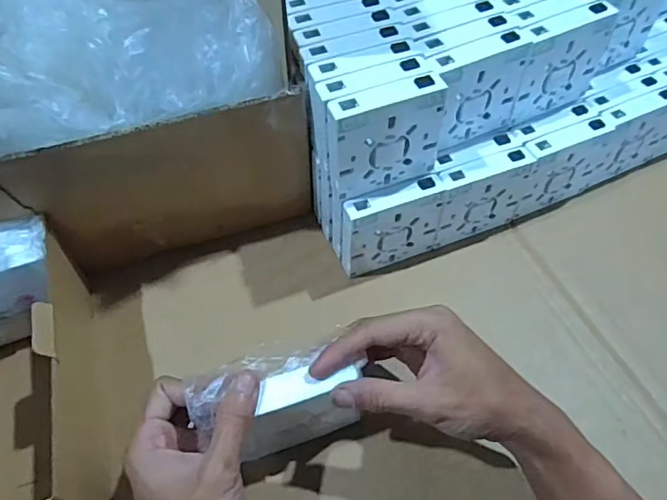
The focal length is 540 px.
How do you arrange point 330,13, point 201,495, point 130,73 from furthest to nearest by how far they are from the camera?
point 330,13
point 130,73
point 201,495

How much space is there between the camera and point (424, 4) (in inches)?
17.18

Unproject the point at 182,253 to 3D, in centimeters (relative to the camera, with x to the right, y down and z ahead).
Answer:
(-14.2, 0.4, 51.0)

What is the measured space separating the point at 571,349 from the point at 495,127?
0.664 feet

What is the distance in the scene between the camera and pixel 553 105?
1.590 ft

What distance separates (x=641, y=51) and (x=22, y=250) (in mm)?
587

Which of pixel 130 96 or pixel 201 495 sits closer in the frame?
pixel 201 495

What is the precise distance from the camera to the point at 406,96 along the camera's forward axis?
37.8cm

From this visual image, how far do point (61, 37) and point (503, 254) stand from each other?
0.420 metres

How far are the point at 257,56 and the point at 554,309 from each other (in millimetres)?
332

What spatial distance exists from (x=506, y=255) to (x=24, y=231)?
412 mm

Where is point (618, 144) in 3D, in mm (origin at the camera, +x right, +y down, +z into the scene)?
(269, -100, 508)

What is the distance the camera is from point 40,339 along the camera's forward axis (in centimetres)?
34.9

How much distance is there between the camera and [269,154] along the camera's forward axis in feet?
1.478

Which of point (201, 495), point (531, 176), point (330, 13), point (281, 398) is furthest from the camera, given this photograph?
point (531, 176)

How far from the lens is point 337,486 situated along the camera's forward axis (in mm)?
394

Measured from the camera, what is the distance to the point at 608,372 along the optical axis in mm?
444

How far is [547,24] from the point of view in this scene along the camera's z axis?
1.391 ft

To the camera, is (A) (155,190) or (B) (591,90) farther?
(B) (591,90)

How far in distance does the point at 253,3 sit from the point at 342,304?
0.824ft

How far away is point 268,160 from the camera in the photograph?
458 millimetres

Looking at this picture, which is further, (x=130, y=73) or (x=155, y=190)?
(x=155, y=190)

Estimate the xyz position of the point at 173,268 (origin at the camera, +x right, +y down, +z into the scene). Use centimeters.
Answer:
(-14.9, 1.7, 50.2)
